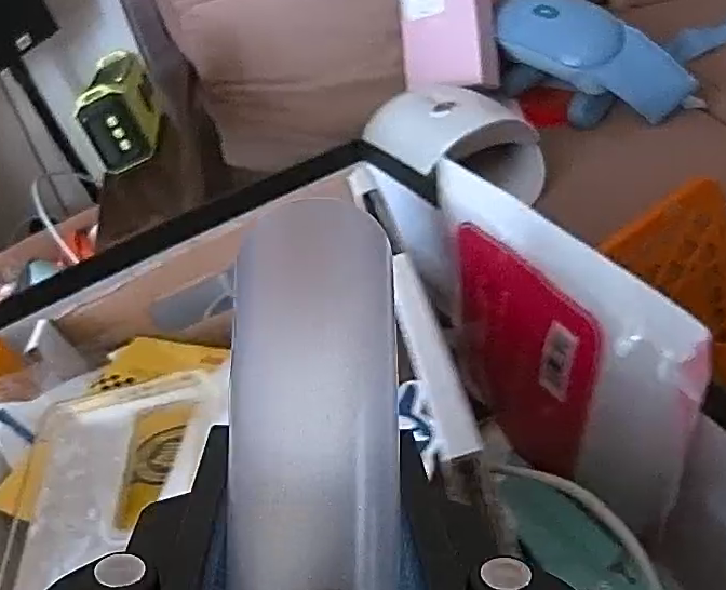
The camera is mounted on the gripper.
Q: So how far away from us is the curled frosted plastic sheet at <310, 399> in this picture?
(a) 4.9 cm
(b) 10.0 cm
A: (b) 10.0 cm
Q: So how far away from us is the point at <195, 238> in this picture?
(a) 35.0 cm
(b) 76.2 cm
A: (a) 35.0 cm
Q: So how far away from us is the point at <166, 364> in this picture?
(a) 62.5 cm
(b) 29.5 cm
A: (b) 29.5 cm
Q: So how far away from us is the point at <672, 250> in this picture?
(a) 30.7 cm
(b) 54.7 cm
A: (b) 54.7 cm
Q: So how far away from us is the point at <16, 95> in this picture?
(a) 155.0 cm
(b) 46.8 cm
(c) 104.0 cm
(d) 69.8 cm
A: (c) 104.0 cm
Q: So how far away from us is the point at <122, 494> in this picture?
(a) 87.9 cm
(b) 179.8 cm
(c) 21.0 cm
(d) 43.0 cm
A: (c) 21.0 cm
